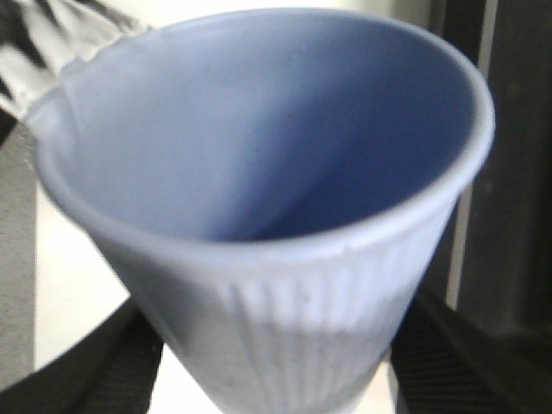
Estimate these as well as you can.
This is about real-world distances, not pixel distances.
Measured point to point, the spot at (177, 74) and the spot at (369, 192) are 2.3 inches apart.
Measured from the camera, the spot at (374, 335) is 3.2 inches away.
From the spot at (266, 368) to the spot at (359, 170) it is 2.3 inches.
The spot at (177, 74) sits 4.2 inches from the camera.
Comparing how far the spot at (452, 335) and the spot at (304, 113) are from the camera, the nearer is the spot at (452, 335).
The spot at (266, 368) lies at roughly 3.2 inches from the camera.
